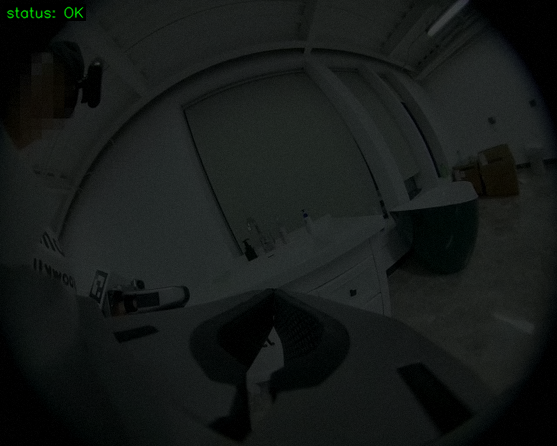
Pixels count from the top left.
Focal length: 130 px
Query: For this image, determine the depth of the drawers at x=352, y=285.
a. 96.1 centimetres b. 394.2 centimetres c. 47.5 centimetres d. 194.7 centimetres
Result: c
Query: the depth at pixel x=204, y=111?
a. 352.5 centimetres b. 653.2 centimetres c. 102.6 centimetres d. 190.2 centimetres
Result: c
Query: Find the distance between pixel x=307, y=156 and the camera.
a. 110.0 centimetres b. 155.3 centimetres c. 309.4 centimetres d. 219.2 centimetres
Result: a
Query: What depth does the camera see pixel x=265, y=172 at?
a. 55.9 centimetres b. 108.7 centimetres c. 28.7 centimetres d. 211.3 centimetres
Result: b
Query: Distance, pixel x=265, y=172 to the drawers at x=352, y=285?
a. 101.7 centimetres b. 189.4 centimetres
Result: a
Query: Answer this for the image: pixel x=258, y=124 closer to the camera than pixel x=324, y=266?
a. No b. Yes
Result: a
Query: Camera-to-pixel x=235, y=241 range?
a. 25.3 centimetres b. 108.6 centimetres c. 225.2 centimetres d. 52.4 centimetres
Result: b
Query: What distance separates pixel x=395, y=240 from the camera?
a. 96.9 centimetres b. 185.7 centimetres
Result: a
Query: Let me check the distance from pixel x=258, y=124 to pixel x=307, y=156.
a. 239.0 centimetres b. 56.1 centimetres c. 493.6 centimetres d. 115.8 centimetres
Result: b
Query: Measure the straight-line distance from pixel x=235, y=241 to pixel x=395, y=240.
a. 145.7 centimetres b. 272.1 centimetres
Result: a
